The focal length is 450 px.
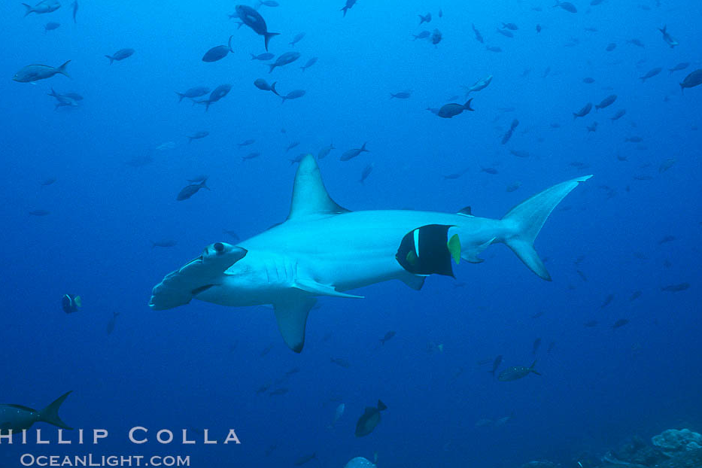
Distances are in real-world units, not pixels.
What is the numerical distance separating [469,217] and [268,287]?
1788 millimetres

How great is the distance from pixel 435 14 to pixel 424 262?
148ft

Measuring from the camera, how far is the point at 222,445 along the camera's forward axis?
28.6 metres

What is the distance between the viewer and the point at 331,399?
452 inches

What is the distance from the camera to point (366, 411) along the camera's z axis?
501 cm

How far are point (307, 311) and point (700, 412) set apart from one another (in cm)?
2106

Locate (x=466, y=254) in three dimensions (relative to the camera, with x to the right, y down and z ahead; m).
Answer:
(0.91, 0.17, 3.59)

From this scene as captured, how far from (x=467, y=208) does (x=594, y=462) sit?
9.72 metres

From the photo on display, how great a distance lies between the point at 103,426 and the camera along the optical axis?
3344cm

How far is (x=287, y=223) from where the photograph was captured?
349cm

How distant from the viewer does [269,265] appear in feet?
9.53

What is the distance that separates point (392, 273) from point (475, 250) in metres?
0.72

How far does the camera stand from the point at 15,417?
12.3 ft

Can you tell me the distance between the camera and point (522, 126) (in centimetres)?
5066

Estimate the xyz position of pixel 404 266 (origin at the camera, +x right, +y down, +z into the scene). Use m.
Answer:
(0.23, 0.14, 1.94)

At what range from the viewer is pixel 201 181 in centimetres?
811

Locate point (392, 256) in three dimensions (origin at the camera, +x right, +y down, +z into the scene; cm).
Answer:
(30, 17, 333)

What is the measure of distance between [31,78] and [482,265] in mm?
39691
